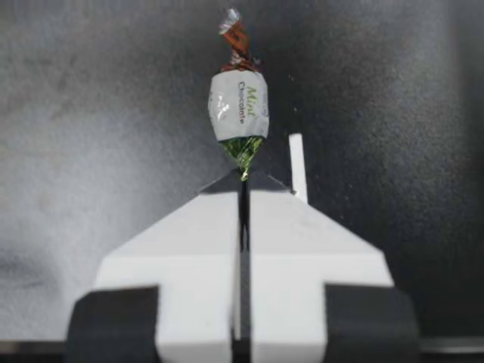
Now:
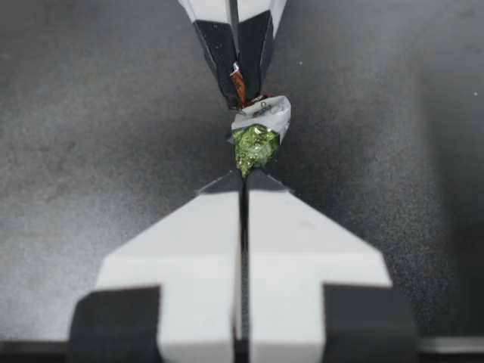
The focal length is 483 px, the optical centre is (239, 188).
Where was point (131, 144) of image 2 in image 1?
[137, 59]
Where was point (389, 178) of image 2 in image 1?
[412, 99]
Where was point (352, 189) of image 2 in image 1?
[372, 111]
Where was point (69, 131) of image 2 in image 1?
[70, 43]
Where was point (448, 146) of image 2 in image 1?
[479, 65]
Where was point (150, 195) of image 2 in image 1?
[160, 114]
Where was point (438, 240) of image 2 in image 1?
[460, 167]
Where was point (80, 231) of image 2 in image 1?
[88, 151]
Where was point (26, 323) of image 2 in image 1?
[39, 243]
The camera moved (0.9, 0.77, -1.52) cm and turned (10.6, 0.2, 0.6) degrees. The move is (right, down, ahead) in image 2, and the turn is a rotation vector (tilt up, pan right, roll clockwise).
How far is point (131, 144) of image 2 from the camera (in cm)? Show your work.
In image 1: (137, 59)
Lens distortion: small
With the camera's turn undone = (137, 59) rotated by (-10.6, -0.2, -0.6) degrees = (138, 152)
Disparity in y = 152 − 144 = 8 px, too small to triangulate
Estimated depth ≈ 42.7 cm
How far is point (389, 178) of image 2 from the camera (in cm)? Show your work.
In image 1: (412, 99)
Lens distortion: small
With the camera's turn undone = (412, 99) rotated by (-10.6, -0.2, -0.6) degrees = (407, 188)
Disparity in x = 407 − 389 = 18 px
Pixels from centre = 407 − 239 = 168 px
Depth = (focal length × move right − pixels from centre × move ahead) / disparity = (483 × 0.9 − 168 × (-1.52)) / 18 = (434.7 − (-255.36)) / 18 = 690.06 / 18 = 38.3 cm
